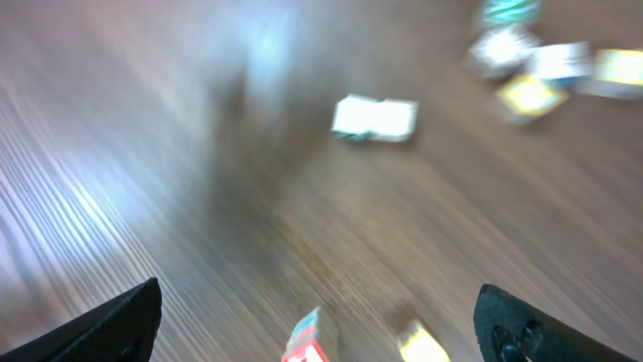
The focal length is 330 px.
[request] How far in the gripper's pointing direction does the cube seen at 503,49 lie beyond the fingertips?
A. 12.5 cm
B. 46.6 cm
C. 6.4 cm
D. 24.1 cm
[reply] D.
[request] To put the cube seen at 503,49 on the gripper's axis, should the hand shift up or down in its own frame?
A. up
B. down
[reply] A.
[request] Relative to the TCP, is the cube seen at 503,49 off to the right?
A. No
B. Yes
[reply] B.
